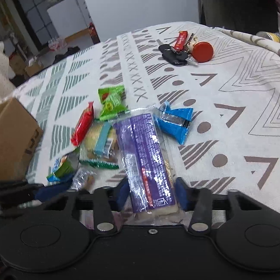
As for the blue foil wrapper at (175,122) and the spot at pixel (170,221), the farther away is the blue foil wrapper at (175,122).
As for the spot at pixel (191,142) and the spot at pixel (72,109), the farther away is the spot at pixel (72,109).
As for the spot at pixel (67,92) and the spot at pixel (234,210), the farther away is the spot at pixel (67,92).
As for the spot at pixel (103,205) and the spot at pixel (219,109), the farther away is the spot at pixel (219,109).
